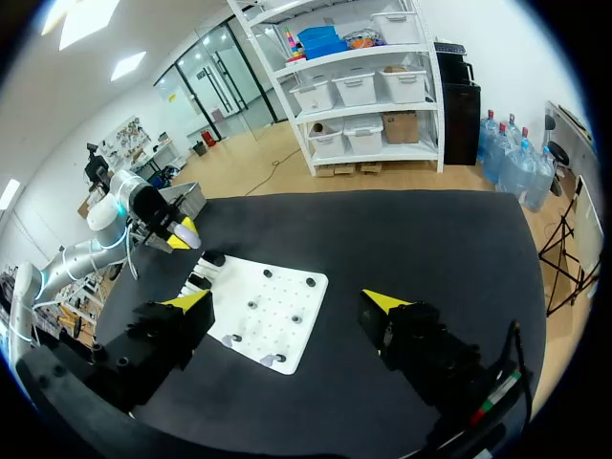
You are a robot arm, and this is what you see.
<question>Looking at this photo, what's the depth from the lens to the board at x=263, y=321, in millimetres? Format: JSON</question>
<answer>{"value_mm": 276}</answer>
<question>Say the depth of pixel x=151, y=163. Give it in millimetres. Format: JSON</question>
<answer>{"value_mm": 3295}</answer>
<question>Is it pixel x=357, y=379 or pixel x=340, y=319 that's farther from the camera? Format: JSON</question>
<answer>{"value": "pixel x=340, y=319"}</answer>
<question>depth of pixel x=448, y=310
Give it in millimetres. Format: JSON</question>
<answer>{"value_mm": 187}</answer>
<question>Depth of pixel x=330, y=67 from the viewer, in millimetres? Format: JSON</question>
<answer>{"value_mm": 1366}</answer>
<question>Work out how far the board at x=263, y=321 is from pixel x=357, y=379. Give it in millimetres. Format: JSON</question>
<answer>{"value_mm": 160}</answer>
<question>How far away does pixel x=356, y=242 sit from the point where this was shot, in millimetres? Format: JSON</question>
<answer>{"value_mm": 320}</answer>
